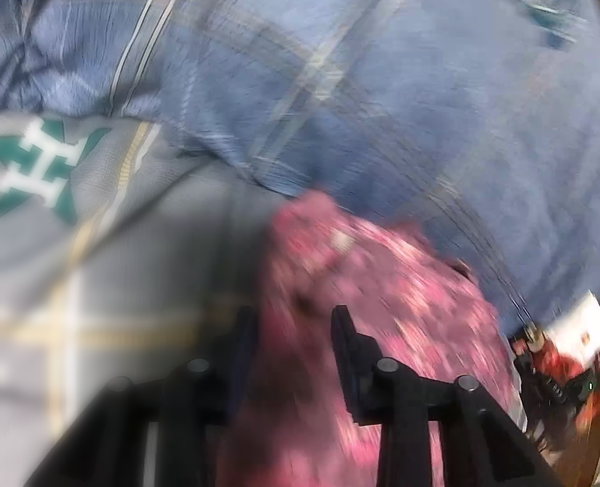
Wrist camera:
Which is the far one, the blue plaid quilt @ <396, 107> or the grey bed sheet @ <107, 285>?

blue plaid quilt

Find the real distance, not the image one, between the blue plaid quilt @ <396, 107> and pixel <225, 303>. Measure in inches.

6.6

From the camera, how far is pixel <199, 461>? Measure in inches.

1.7

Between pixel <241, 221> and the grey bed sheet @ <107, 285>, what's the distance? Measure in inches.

3.6

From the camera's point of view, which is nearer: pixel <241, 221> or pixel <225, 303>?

pixel <225, 303>

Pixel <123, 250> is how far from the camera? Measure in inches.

4.7

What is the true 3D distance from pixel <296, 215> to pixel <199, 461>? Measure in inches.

5.2

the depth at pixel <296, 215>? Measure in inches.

6.2

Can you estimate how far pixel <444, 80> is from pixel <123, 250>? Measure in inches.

8.9

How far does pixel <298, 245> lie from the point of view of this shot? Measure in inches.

6.0

